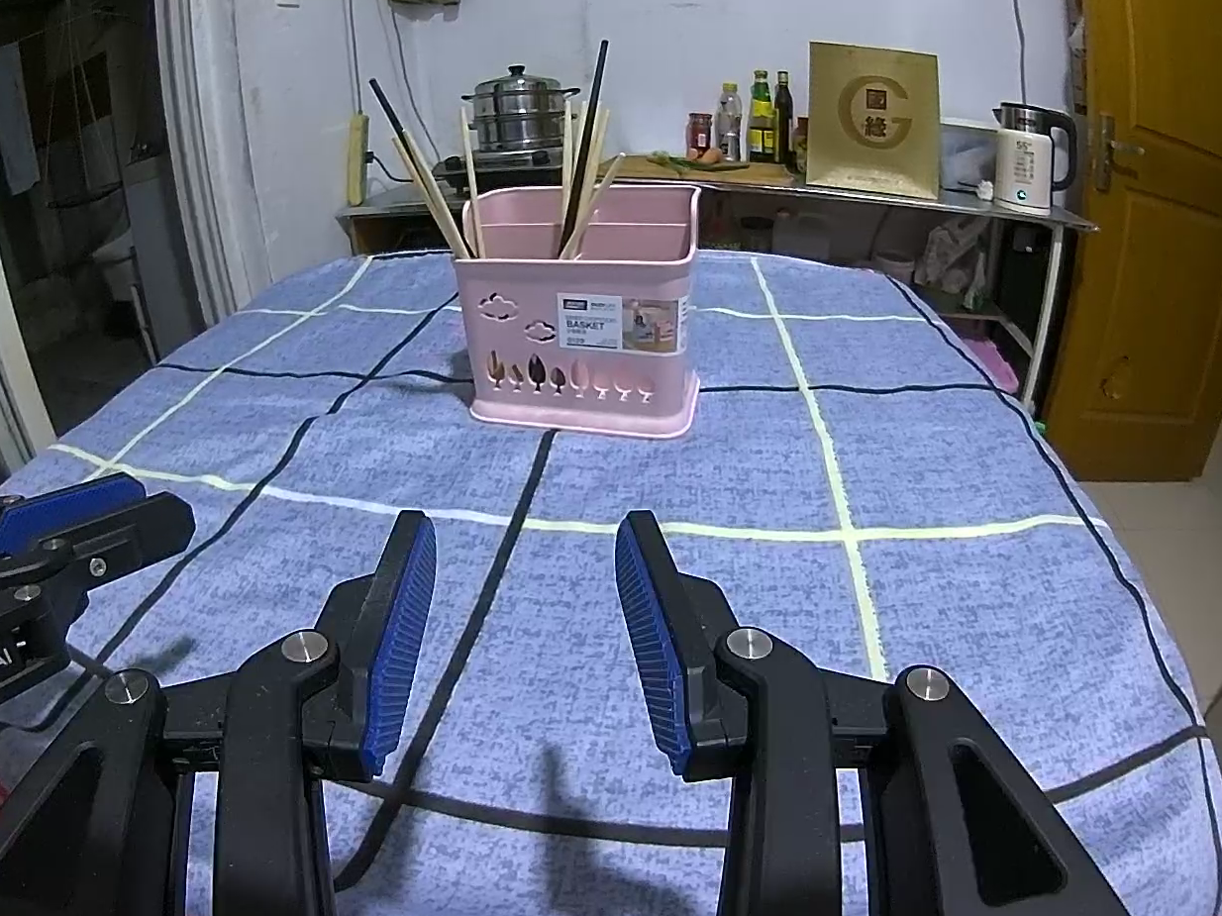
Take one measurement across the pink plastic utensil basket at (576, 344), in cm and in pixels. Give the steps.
Physical span ≈ 13.7 cm
Edges: (462, 310), (687, 311)
Apparent span = √((687 − 462)² + (311 − 310)²) = 225 px
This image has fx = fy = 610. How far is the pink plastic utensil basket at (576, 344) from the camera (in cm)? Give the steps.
Depth = focal length × physical span ÷ apparent span = 610 × 13.7 ÷ 225 = 37.1 cm
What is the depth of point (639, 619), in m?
0.10
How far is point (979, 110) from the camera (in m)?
1.21
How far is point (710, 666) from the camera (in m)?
0.07
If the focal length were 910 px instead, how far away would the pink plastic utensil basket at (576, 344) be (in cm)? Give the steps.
Depth = focal length × physical span ÷ apparent span = 910 × 13.7 ÷ 225 = 55.4 cm
